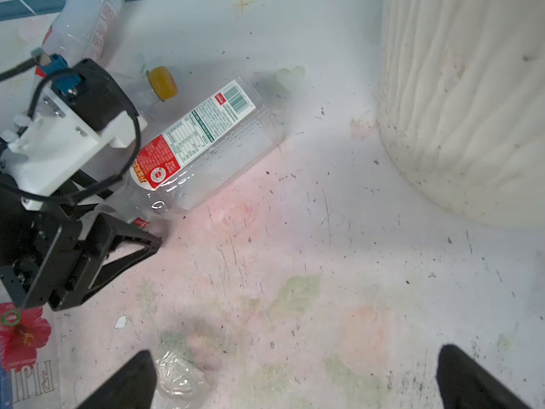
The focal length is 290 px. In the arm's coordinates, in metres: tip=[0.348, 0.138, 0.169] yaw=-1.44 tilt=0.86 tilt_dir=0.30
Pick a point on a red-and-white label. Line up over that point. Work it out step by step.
Red-and-white label: at (205, 143)
Spot straight below the gripper: (327, 335)
Gap right in the picture ≈ -0.095 m
Gap up in the picture ≈ 0.143 m
Picture right, in the arm's axes = (cos(yaw), sin(yaw)) = (cos(-1.44), sin(-1.44)) = (0.130, -0.991)
Picture up, in the arm's axes = (-sin(yaw), cos(yaw)) = (0.991, 0.130)
Move = gap right × picture right + gap up × picture up = -0.095 × (0.130, -0.991) + 0.143 × (0.991, 0.130) = (0.129, 0.113) m
Target = tip + move = (0.348, 0.138) + (0.129, 0.113) = (0.477, 0.251) m
Length of the move = √(0.129² + 0.113²) = 0.171 m
Lined up to begin with (within 0.02 m)? 0.171 ≥ 0.02, so no
